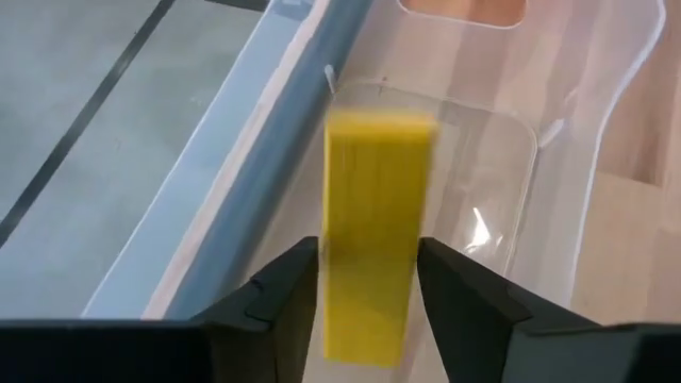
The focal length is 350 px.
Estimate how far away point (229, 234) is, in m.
0.173
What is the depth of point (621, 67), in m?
0.195
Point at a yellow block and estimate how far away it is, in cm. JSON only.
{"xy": [379, 142], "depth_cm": 9.1}
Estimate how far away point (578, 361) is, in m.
0.047
